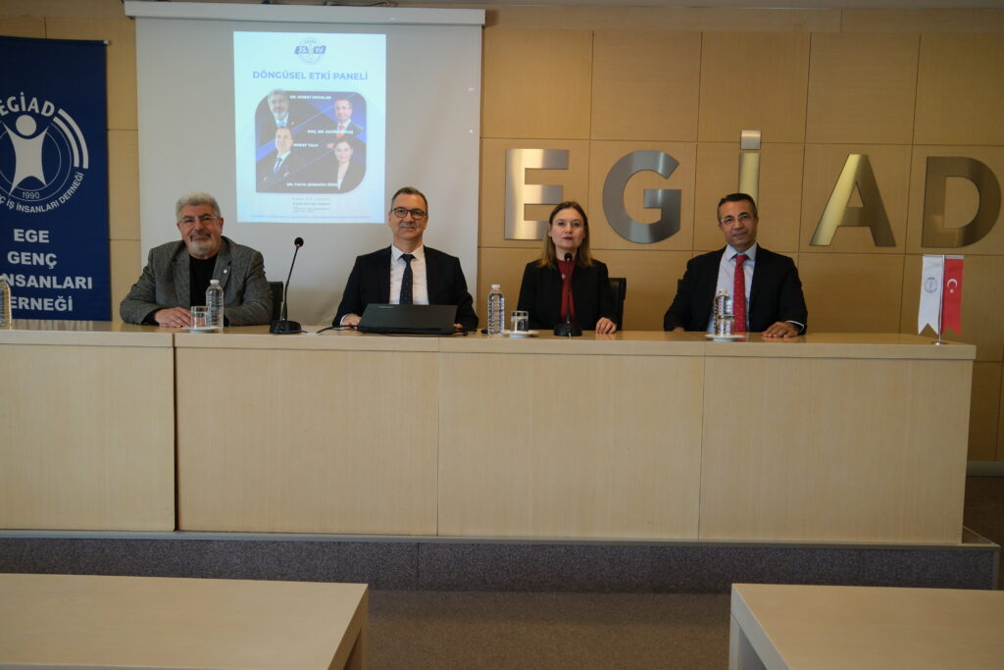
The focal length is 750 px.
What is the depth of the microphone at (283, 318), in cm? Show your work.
Edge pixels: (296, 237), (293, 334)
Actual span parallel to the image plane ≈ 36.6 cm
Apparent span = √((296 − 293)² + (334 − 237)²) = 97 px
Depth = focal length × actual span ÷ apparent span = 750 × 36.6 ÷ 97 = 283.0 cm
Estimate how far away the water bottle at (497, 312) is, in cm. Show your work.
Edge pixels: (496, 284), (495, 335)
Actual span parallel to the image plane ≈ 19.6 cm
Apparent span = √((496 − 495)² + (335 − 284)²) = 51 px
Depth = focal length × actual span ÷ apparent span = 750 × 19.6 ÷ 51 = 288.2 cm
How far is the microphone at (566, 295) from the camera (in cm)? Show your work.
Edge pixels: (568, 253), (568, 336)
Actual span parallel to the image plane ≈ 31.7 cm
Apparent span = 336 − 253 = 83 px
Depth = focal length × actual span ÷ apparent span = 750 × 31.7 ÷ 83 = 286.4 cm
